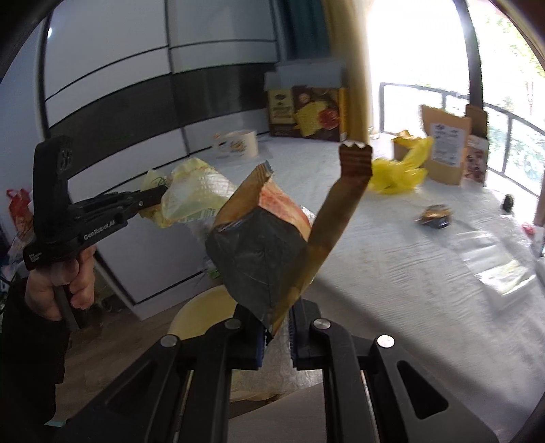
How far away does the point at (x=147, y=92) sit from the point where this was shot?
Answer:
around 561 millimeters
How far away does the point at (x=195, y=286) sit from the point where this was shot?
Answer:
around 1083 millimeters
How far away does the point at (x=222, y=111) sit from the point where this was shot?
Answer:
around 791 millimeters
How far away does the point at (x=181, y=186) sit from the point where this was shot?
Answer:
around 198 millimeters
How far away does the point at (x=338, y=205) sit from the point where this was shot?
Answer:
around 63 millimeters
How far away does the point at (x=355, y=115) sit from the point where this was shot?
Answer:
around 684 millimeters
